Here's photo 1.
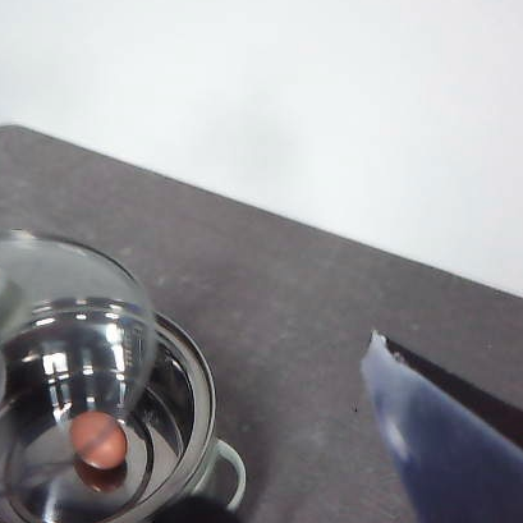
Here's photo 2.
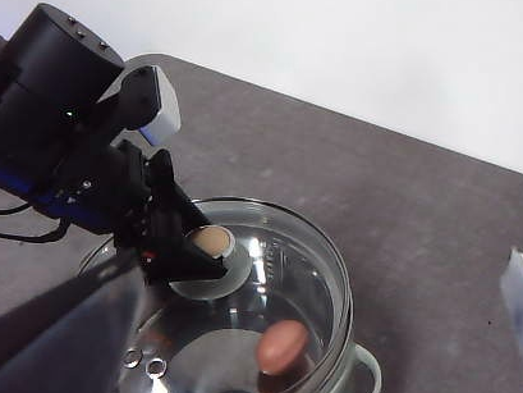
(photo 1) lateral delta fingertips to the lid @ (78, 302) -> left: 10.0 centimetres
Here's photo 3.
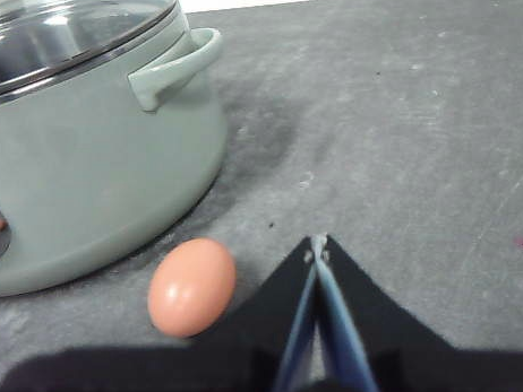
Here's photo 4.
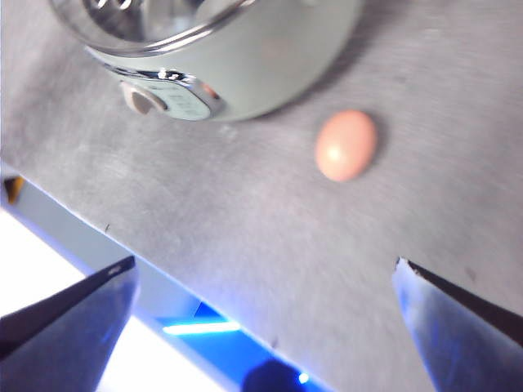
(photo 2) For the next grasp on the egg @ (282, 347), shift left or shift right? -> left
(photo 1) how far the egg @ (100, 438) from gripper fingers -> 42.6 centimetres
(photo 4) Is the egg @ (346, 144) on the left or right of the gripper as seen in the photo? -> right
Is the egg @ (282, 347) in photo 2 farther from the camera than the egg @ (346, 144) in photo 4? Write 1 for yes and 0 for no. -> 1
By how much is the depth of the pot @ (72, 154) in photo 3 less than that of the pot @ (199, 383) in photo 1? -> 21.0 centimetres
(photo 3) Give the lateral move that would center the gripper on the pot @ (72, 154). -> left: 13.4 centimetres
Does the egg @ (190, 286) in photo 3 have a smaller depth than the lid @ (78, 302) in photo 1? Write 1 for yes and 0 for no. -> 1
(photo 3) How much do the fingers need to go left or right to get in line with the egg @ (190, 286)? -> left: 6.7 centimetres
